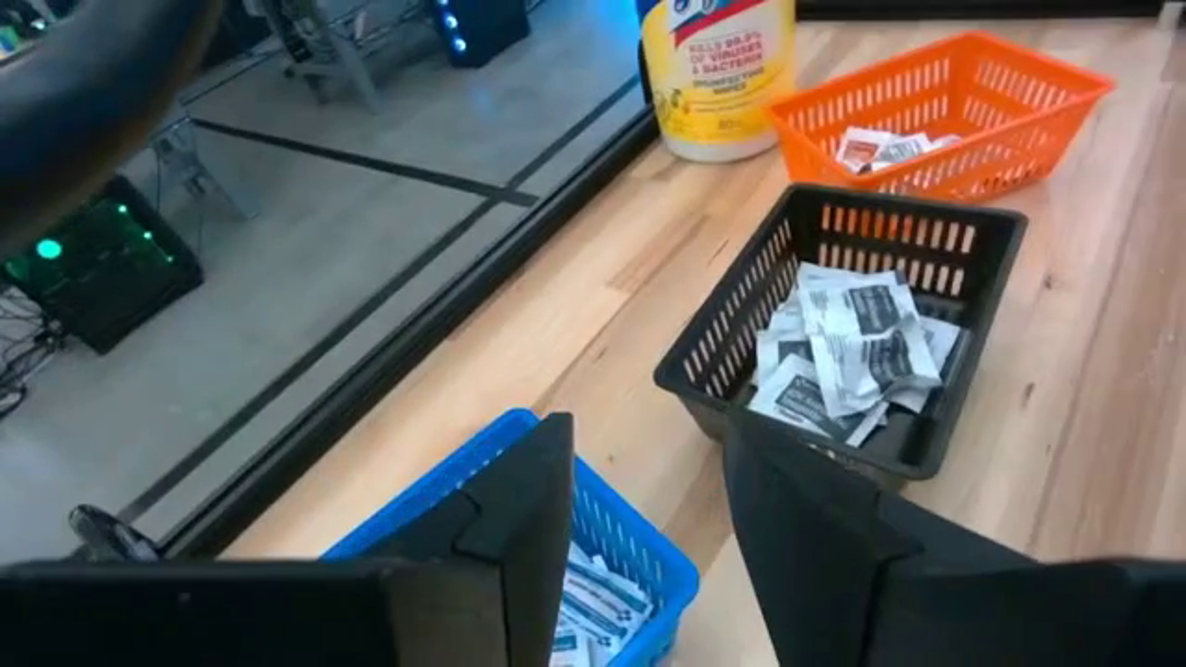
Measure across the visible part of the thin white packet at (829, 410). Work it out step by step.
Actual span ≈ 5.1 cm
Opposite edges: (768, 379), (871, 431)
Apparent span = √((871 − 768)² + (431 − 379)²) = 115 px
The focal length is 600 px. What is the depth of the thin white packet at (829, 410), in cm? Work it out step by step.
Distance = focal length × actual span ÷ apparent span = 600 × 5.1 ÷ 115 = 26.6 cm
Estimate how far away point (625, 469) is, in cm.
29.9
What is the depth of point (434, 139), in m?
2.918
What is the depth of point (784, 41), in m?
0.415
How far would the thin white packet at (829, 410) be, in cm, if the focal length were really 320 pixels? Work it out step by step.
Distance = focal length × actual span ÷ apparent span = 320 × 5.1 ÷ 115 = 14.2 cm
